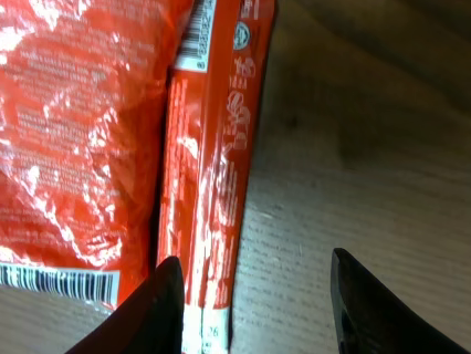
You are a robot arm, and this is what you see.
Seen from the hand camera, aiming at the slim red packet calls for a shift up.
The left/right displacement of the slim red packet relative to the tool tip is 1.0 centimeters to the left.
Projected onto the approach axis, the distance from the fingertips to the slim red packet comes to 2.8 centimeters.
